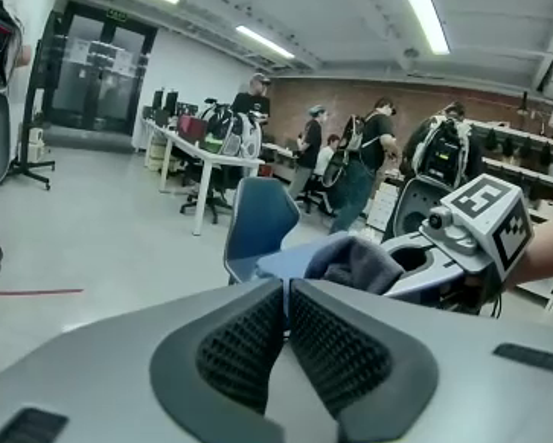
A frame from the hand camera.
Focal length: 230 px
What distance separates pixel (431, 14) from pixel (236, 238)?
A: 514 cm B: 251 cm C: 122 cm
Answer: B
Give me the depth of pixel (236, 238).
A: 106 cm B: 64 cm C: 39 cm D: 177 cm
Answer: A
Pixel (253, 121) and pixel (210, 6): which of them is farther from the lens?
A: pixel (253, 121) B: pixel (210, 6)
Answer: B
